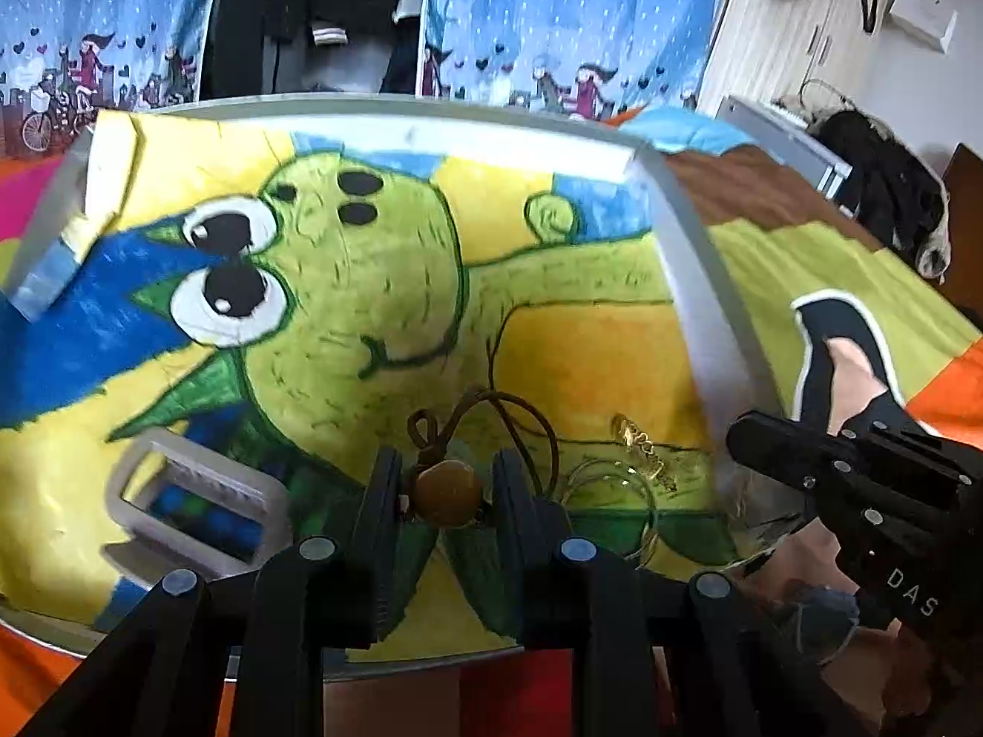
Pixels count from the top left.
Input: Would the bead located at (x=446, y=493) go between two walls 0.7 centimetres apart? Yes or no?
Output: No.
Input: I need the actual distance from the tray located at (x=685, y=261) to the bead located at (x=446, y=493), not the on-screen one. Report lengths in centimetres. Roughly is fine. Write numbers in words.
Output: Twenty-one centimetres.
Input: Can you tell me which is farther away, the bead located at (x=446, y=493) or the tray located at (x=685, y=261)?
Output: The tray.
